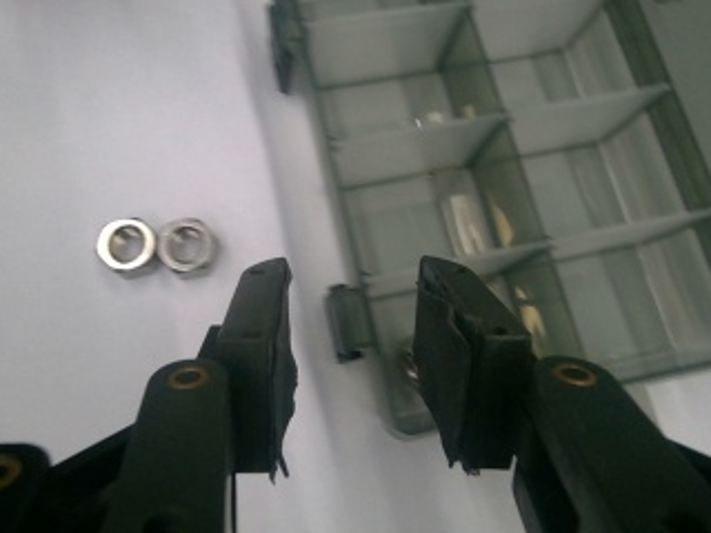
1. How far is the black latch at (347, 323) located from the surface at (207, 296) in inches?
2.5 inches.
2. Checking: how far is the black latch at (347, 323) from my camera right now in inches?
6.4 inches.
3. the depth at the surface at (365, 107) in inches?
8.5 inches.
